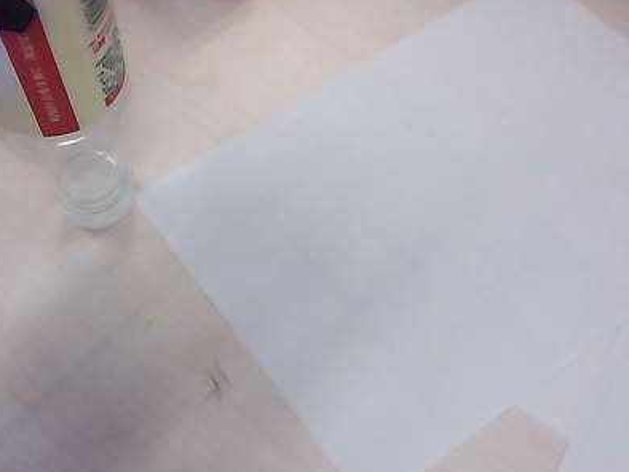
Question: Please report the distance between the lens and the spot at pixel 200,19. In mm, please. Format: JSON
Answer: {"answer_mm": 472}

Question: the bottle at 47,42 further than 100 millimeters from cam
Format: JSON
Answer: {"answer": true}

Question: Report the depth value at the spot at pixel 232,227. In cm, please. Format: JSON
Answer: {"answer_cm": 38.9}

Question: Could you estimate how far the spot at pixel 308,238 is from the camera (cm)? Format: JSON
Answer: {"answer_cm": 38.6}

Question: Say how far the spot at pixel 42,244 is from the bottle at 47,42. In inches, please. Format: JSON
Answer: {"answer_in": 6.5}

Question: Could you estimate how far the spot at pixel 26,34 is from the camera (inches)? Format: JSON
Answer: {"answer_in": 9.3}

